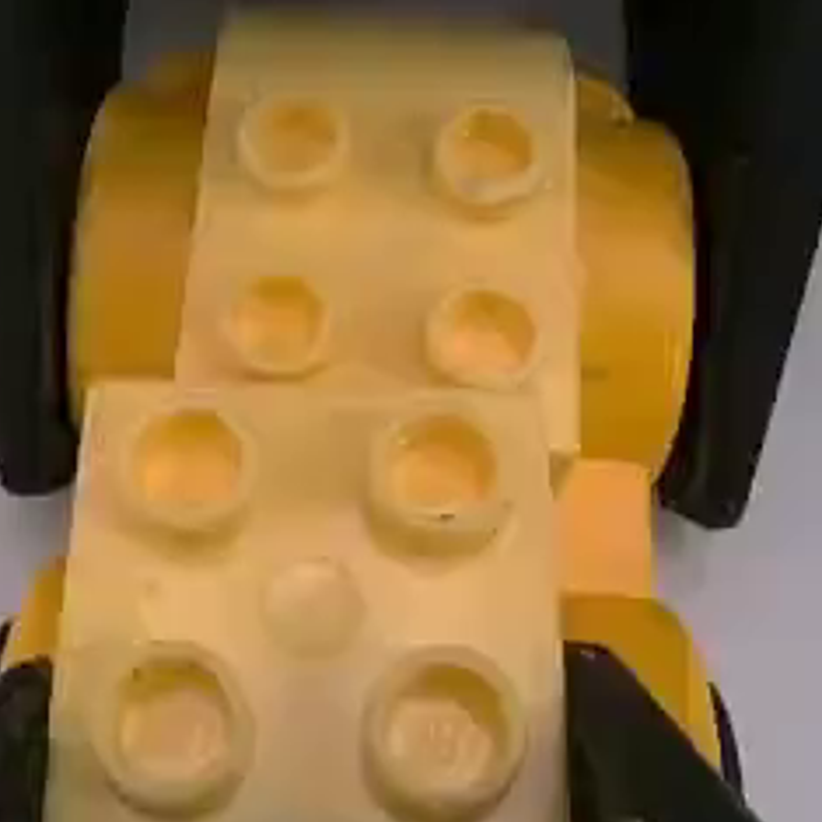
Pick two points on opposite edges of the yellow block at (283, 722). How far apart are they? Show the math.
Physical size ≈ 3.2 cm
Endpoints: (50, 722), (561, 722)
Size in pixels = 561 − 50 = 511 px
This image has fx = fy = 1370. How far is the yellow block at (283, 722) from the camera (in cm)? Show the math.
Depth = focal length × physical size / size in pixels = 1370 × 3.2 / 511 = 8.6 cm
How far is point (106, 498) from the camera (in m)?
0.093
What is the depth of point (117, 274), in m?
0.115
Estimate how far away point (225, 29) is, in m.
0.121
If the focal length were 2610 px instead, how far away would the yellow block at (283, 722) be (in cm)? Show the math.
Depth = focal length × physical size / size in pixels = 2610 × 3.2 / 511 = 16.3 cm
